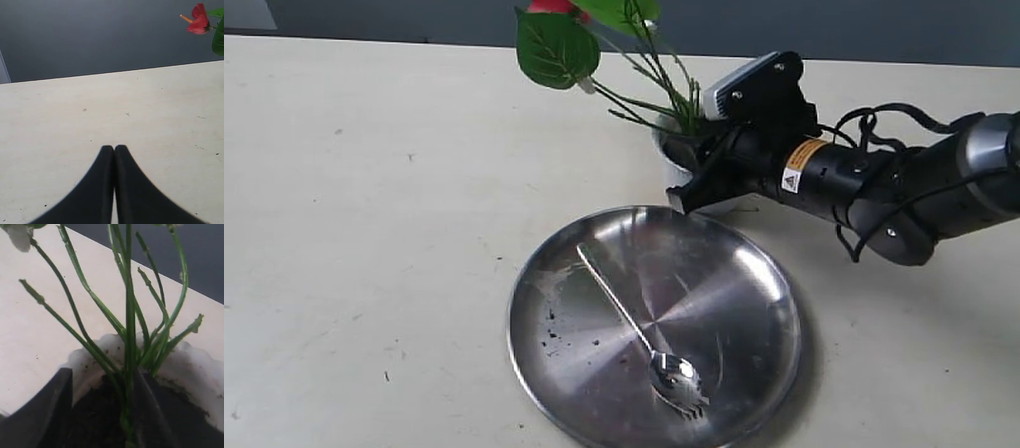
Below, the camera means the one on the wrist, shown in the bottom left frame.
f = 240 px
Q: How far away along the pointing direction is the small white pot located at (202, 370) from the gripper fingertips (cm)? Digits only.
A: 4.3
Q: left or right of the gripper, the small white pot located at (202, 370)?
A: right
